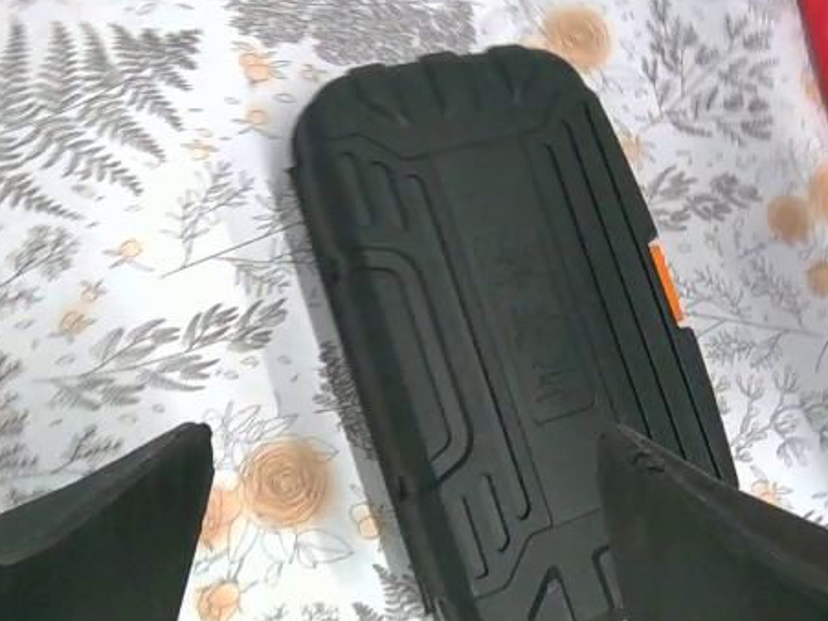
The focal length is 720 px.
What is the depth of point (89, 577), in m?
0.10
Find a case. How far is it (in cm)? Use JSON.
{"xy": [481, 232], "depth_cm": 29.0}
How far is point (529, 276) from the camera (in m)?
0.29
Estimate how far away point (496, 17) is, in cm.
38.8
